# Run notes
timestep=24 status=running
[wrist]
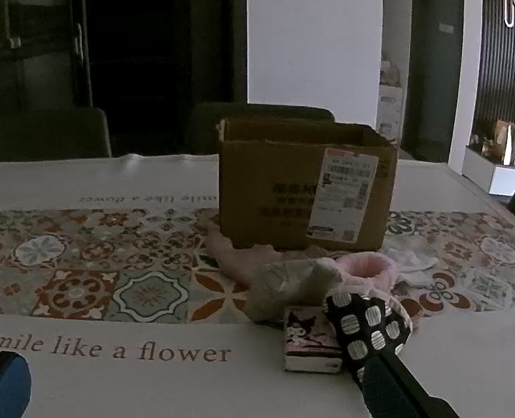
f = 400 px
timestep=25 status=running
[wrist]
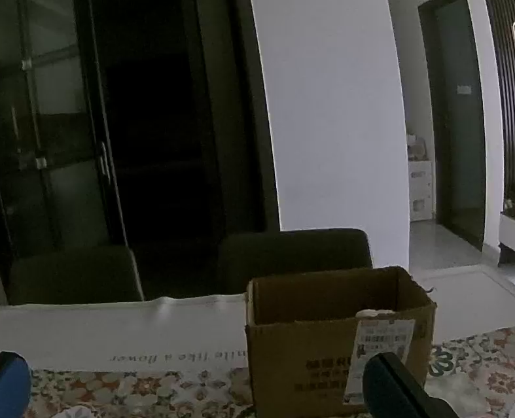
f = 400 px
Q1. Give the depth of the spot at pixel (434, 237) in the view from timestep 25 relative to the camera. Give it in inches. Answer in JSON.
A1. {"result_in": 134}

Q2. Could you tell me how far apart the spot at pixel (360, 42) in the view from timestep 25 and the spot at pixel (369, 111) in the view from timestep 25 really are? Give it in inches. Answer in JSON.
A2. {"result_in": 12}

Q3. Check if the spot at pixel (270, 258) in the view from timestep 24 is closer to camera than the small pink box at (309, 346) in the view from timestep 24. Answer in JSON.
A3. {"result": false}

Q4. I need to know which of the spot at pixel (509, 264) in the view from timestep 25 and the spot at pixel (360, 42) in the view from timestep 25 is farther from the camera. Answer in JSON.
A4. {"result": "spot at pixel (509, 264) in the view from timestep 25"}

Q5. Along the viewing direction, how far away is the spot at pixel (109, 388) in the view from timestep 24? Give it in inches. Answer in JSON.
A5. {"result_in": 12}

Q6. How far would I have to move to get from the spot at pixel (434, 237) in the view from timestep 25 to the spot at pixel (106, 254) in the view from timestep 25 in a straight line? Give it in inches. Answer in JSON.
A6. {"result_in": 125}

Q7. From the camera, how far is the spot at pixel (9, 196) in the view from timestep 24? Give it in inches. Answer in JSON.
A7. {"result_in": 28}

